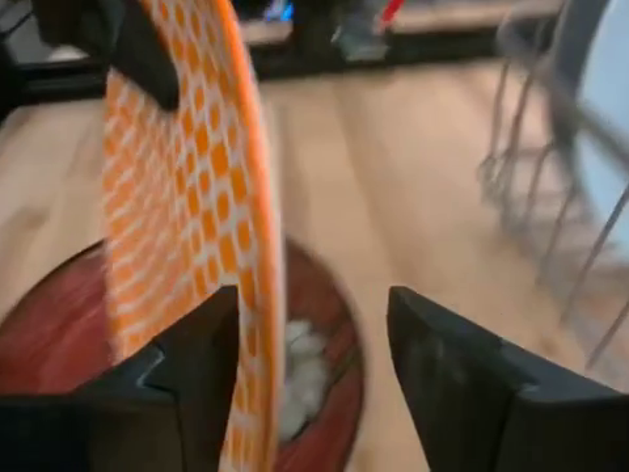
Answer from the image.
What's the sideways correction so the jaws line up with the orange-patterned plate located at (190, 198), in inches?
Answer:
1.8 in left, roughly.
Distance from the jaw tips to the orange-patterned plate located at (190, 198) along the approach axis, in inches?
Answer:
1.9 in more.
